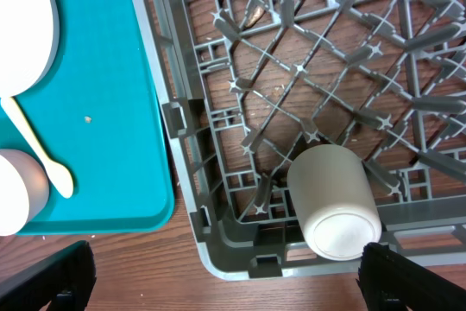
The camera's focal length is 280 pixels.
**From the camera's perspective, if the gripper moves sideways to knock the cup aside, is the gripper side closest to the cup its right or left?**
right

**Does the right side of the frame lie nearer to the cup than the left side does?**
yes

